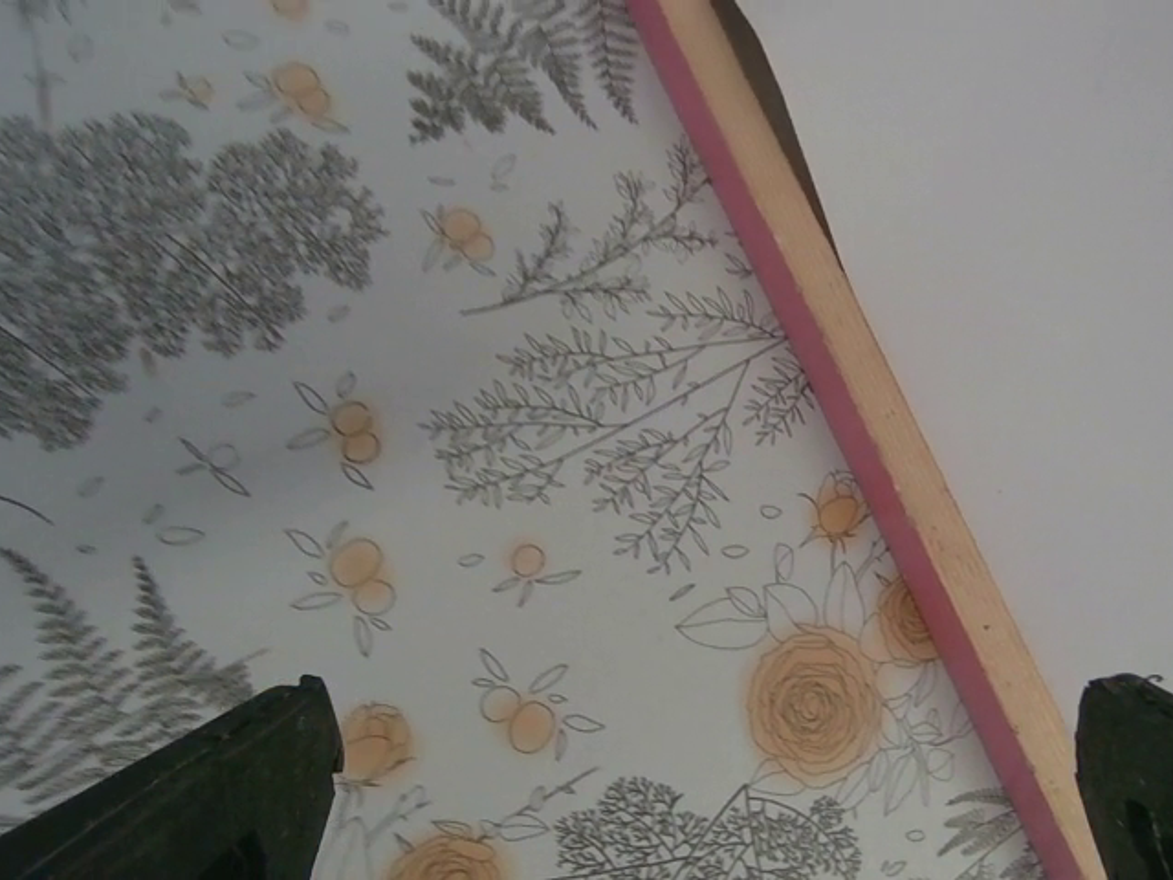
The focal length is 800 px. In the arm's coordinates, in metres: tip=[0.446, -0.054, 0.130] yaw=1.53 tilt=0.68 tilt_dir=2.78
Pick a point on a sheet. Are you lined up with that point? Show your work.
Sheet: at (1139, 193)
Spot straight below the gripper: (593, 658)
Error right in the image ~ 0.191 m
Error up in the image ~ 0.155 m
Image right, in the arm's axes = (cos(yaw), sin(yaw)) = (cos(1.53), sin(1.53)) = (0.041, 0.999)
Image up, in the arm's axes = (-sin(yaw), cos(yaw)) = (-0.999, 0.041)
Move = error right * image right + error up * image up = 0.191 * (0.041, 0.999) + 0.155 * (-0.999, 0.041) = (-0.147, 0.197) m
Goal = tip + move = (0.446, -0.054) + (-0.147, 0.197) = (0.299, 0.143) m
Length of the move = sqrt((-0.147)**2 + 0.197**2) = 0.246 m
Lined up (within 0.02 m)? 0.246 >= 0.02, so no
